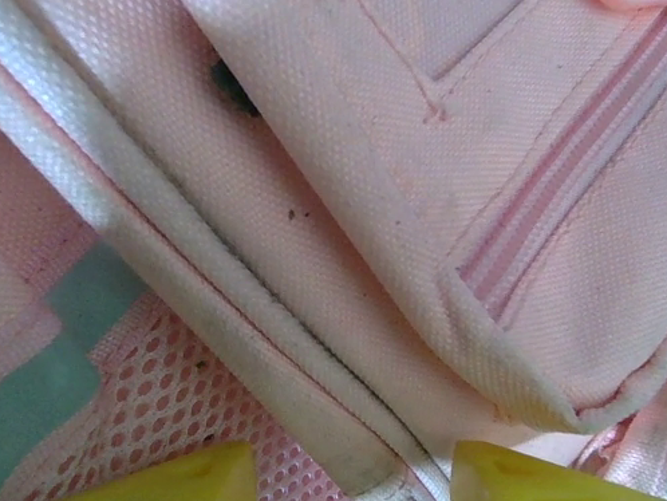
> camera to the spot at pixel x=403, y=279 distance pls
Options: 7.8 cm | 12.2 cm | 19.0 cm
7.8 cm
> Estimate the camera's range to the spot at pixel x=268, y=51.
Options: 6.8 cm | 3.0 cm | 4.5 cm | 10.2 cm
6.8 cm
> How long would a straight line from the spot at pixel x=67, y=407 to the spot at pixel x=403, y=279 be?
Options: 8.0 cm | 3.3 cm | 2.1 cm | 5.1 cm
5.1 cm
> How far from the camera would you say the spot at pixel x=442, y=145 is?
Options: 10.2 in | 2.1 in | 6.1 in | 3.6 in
3.6 in
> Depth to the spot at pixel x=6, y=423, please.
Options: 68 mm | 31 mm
68 mm
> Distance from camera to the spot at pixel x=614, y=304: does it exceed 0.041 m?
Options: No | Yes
Yes
